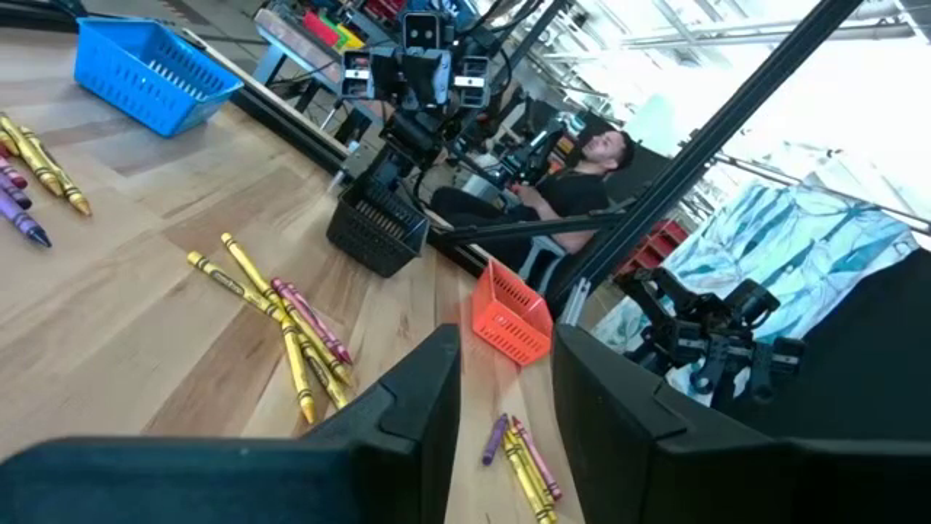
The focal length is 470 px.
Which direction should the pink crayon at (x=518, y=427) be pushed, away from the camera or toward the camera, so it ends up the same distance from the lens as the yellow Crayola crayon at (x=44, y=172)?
toward the camera
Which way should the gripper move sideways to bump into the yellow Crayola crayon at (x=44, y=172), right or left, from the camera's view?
left
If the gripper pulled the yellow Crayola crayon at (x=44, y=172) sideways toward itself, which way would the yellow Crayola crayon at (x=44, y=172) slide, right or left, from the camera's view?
right
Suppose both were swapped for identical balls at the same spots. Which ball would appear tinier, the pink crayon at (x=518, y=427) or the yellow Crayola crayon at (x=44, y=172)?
the pink crayon
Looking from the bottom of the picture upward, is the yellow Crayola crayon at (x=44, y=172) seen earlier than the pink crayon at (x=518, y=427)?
no
